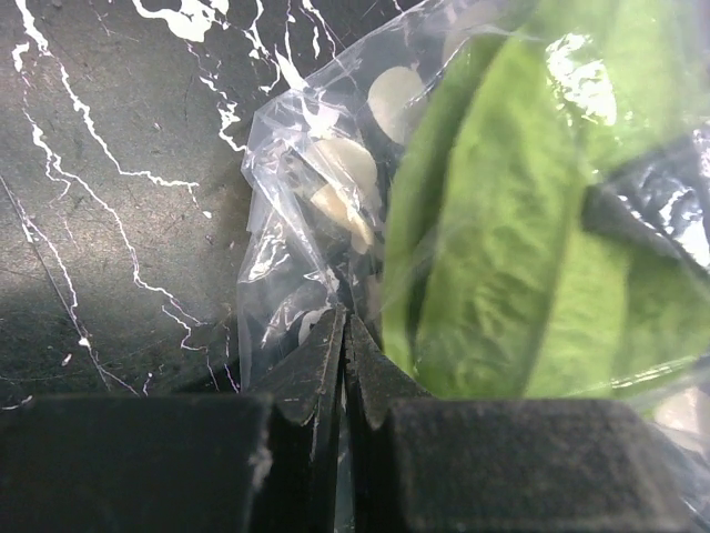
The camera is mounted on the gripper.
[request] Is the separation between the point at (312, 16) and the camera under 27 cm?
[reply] yes
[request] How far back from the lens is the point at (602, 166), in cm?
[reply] 13.2 cm
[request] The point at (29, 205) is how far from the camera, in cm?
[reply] 10.5 cm
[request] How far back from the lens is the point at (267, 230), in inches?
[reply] 5.6 in
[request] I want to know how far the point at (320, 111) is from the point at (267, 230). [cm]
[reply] 5.1 cm
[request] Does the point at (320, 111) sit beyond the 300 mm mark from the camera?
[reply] no
